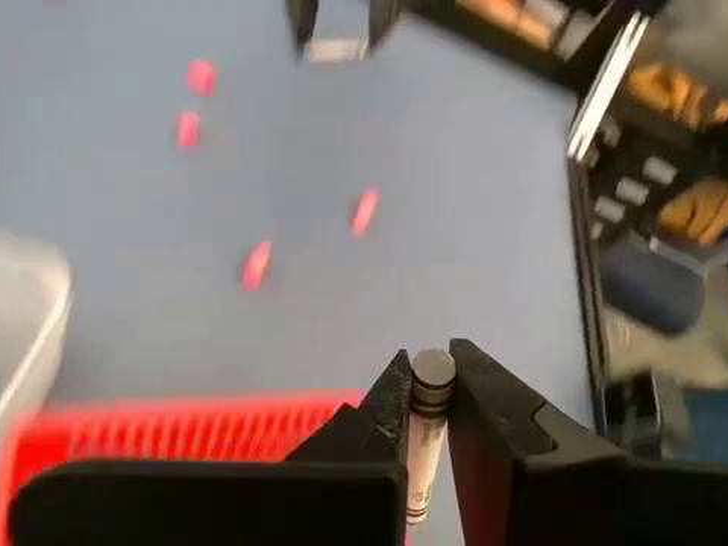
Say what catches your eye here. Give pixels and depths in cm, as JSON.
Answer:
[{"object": "grey crayon", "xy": [425, 425], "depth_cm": 9.4}]

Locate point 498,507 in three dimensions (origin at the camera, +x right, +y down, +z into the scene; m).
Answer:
(0.017, 0.029, 0.060)

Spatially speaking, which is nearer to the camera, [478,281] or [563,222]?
[478,281]

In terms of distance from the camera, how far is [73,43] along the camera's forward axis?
35.8 centimetres

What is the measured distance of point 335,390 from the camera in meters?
0.294

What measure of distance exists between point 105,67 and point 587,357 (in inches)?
16.91

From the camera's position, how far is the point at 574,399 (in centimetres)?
36.3

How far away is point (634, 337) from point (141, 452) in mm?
1266

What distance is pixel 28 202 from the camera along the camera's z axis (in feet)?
0.927

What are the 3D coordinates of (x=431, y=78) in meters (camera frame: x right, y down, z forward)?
(0.070, -0.204, 0.515)

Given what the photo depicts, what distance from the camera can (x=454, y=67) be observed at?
0.543m

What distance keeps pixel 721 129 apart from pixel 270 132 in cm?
61.9

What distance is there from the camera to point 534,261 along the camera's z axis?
0.428 meters

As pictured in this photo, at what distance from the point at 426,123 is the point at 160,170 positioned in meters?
0.254

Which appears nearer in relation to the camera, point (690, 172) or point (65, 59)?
point (65, 59)

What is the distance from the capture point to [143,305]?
277mm

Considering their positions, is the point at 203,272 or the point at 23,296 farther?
the point at 203,272

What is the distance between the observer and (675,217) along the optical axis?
118.5 centimetres
